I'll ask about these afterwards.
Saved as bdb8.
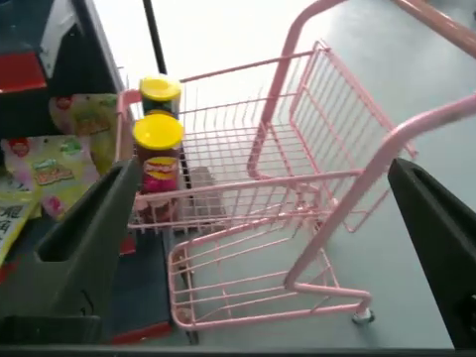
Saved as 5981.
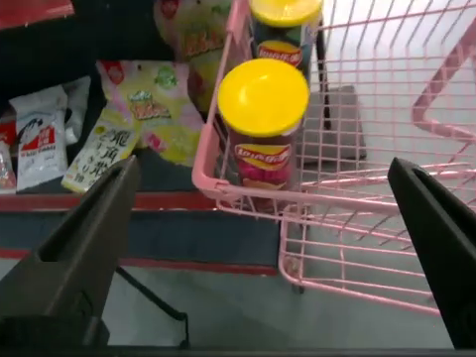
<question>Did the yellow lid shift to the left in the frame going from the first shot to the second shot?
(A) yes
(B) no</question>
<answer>(B) no</answer>
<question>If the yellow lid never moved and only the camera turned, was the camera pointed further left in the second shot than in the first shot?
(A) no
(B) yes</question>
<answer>(B) yes</answer>
